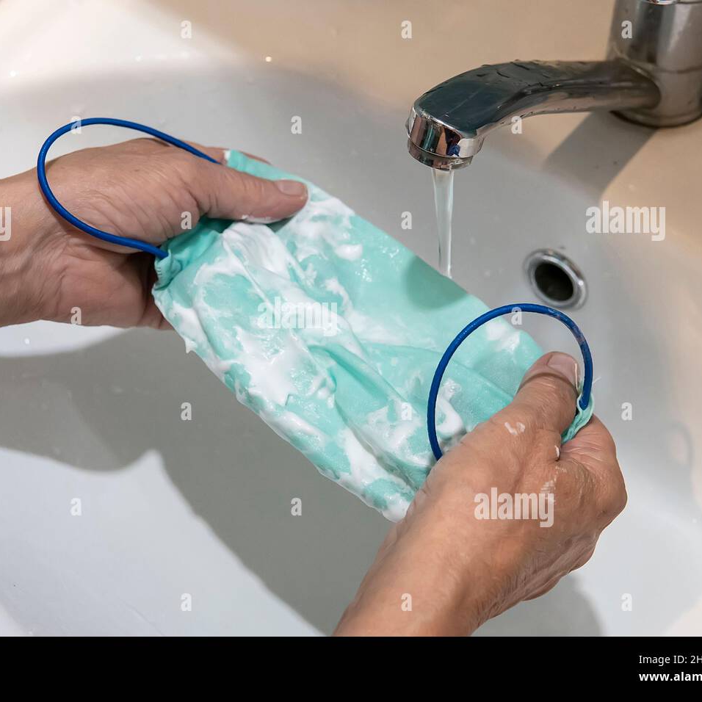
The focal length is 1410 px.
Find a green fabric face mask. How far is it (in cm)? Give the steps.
Position in the image: (341, 338)
Endpoints: (172, 239), (565, 438)
Size in pixels = √((565 - 172)² + (438 - 239)²) = 441 px
Actual size ≈ 18.8 cm
Depth = focal length × actual size / size in pixels = 1410 × 18.8 / 441 = 60.1 cm
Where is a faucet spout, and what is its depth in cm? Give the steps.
Position in the image: (515, 99)
Endpoints: (408, 128), (645, 75)
Size in pixels = √((645 - 408)² + (128 - 75)²) = 243 px
Actual size ≈ 9.5 cm
Depth = focal length × actual size / size in pixels = 1410 × 9.5 / 243 = 55.1 cm
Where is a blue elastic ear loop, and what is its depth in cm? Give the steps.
Position in the image: (76, 219)
Endpoints: (48, 200), (192, 146)
Size in pixels = √((192 - 48)² + (200 - 146)²) = 154 px
Actual size ≈ 6.7 cm
Depth = focal length × actual size / size in pixels = 1410 × 6.7 / 154 = 61.3 cm
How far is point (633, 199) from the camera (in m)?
0.63
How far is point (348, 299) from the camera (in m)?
0.62
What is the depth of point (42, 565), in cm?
62.0
